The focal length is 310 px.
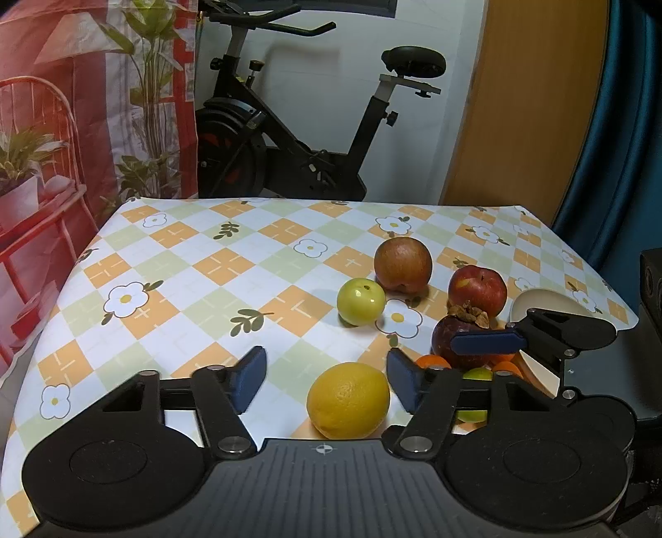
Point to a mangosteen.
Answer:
(462, 326)

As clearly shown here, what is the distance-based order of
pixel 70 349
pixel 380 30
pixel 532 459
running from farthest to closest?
1. pixel 380 30
2. pixel 70 349
3. pixel 532 459

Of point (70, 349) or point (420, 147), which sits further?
point (420, 147)

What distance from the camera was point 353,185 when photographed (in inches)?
42.50

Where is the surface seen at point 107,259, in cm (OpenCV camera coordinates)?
(-28.2, -2.7, 32.9)

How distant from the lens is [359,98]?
1097 mm

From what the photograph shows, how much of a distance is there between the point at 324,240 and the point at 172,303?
20.9cm

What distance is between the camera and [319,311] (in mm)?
309

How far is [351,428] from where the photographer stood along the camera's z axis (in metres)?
0.180

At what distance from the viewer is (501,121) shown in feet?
1.769

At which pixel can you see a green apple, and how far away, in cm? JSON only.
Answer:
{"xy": [361, 301], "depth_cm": 27.6}

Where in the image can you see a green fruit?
(476, 375)

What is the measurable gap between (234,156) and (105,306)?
938 mm

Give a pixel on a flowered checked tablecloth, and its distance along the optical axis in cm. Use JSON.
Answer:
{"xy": [207, 265], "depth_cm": 34.2}

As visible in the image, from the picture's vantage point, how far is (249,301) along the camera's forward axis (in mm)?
307

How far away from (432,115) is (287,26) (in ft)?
2.258

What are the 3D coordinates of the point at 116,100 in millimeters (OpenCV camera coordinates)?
(-557, -479, 580)

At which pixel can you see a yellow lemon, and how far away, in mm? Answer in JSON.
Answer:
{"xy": [348, 400], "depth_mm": 183}

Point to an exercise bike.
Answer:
(289, 142)

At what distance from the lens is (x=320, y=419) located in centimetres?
18.4

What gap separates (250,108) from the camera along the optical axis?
3.184 ft

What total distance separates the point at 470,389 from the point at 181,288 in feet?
0.982

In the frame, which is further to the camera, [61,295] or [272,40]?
[272,40]
